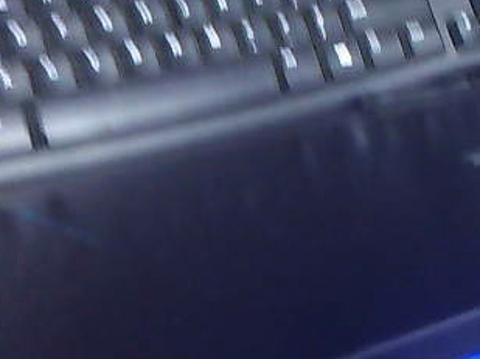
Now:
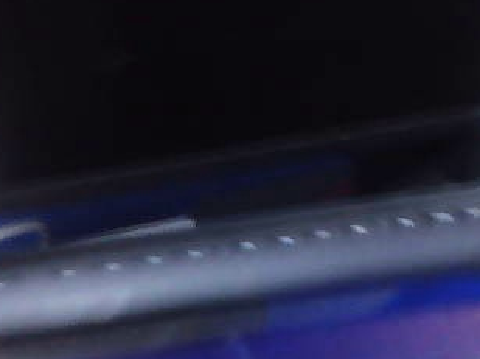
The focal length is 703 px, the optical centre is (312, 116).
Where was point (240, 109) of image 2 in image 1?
out of view
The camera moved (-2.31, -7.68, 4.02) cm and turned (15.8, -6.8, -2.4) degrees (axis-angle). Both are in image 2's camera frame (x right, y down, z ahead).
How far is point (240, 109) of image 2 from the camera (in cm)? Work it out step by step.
Same point in image 1: out of view, so can't triangulate
Depth by eye ≈ 27.4 cm
